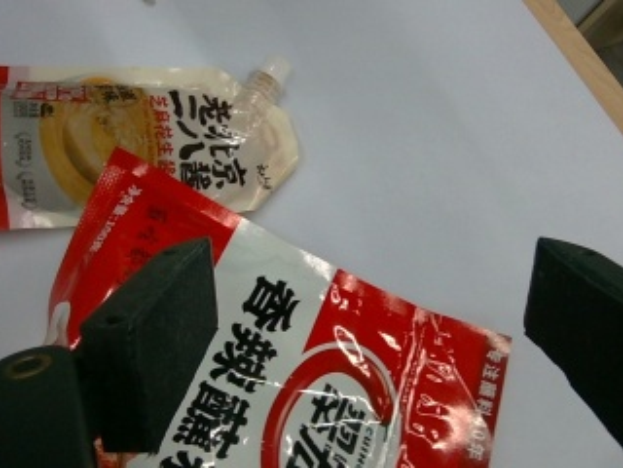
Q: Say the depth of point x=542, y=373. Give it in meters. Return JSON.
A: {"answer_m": 0.241}
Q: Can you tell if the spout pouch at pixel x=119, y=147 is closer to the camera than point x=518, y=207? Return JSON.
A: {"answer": true}
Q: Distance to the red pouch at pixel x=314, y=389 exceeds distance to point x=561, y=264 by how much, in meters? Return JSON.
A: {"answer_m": 0.116}
